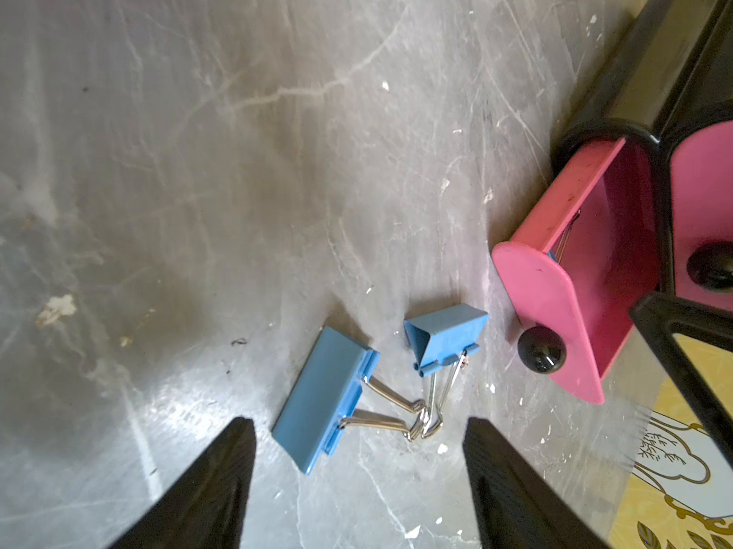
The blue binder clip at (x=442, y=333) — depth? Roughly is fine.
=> Around 7 in
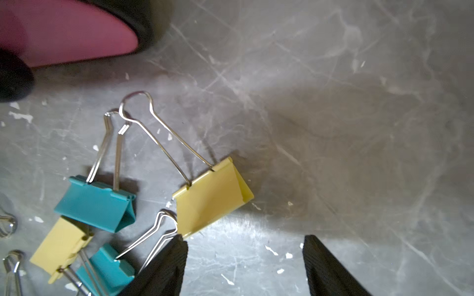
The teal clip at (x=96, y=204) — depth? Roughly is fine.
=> Around 5 in
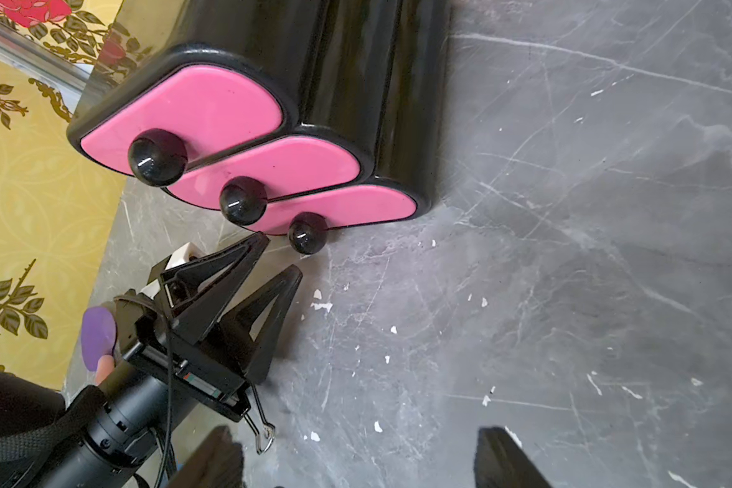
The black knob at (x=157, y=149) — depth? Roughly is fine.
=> Around 9 in
